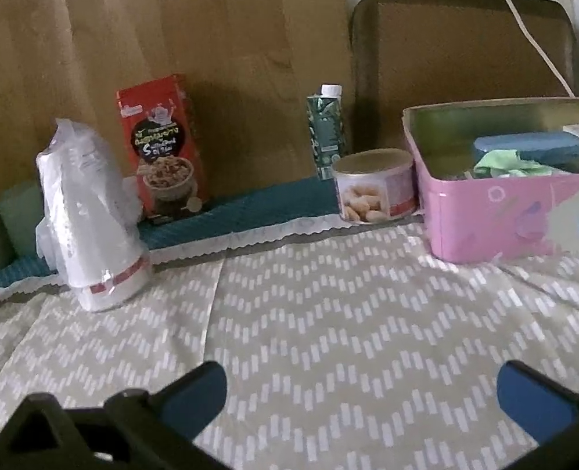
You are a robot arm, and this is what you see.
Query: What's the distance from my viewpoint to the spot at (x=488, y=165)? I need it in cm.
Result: 36.5 cm, roughly.
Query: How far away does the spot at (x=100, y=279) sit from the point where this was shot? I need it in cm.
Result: Depth: 34.7 cm.
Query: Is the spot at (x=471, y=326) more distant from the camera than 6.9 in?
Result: Yes
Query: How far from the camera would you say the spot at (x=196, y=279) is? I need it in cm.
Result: The camera is 36.9 cm from the spot at (x=196, y=279).
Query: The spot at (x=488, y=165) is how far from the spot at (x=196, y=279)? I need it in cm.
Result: Straight line: 28.6 cm.
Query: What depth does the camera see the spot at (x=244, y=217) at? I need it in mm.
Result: About 483 mm from the camera.
